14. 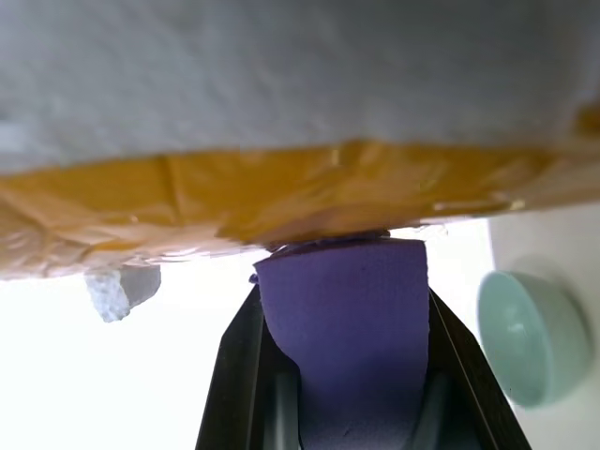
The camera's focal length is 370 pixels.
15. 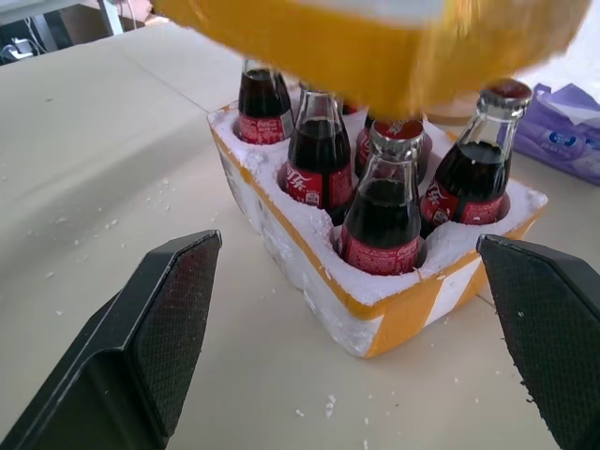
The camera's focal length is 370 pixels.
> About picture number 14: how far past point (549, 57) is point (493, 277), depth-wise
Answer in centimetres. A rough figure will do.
Around 36 cm
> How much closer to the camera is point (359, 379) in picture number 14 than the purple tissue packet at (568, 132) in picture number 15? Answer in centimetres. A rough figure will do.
35 cm
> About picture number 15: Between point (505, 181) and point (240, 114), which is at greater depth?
Point (240, 114)
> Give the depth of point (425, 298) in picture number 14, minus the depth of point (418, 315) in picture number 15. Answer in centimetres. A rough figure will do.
-20 cm
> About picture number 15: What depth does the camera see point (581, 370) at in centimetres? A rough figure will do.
Around 6 cm
